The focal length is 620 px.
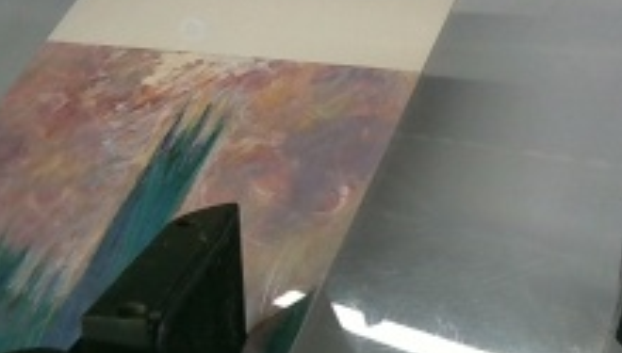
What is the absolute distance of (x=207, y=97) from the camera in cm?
14.9

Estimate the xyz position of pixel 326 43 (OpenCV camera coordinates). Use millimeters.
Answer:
(4, -30, 141)

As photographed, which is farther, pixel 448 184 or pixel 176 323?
pixel 448 184

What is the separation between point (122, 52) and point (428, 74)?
0.08 metres

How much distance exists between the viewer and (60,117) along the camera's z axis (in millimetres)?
174

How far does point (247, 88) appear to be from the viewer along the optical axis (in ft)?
0.47

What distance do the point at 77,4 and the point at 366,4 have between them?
0.11 meters

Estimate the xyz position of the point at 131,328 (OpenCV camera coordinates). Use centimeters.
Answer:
(-1.8, 1.6, 6.6)

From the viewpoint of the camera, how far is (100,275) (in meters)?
0.13

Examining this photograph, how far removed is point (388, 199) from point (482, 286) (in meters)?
0.03

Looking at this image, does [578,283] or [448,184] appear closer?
[578,283]

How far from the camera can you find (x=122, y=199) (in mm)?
143

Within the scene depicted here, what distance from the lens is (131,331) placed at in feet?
0.21

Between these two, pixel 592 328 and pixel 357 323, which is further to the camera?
pixel 357 323

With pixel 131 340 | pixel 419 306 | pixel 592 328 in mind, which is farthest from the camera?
pixel 419 306

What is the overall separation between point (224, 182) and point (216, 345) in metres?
0.06

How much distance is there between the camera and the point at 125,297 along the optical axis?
71mm

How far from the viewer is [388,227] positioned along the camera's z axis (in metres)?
0.14

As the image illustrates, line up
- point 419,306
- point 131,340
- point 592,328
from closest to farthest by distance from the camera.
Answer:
point 131,340, point 592,328, point 419,306

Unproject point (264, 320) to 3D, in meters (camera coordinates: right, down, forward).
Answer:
(-0.007, 0.021, 0.090)

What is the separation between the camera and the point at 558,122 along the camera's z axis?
134 millimetres

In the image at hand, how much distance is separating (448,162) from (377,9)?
3.9cm

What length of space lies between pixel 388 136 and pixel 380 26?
0.03 metres
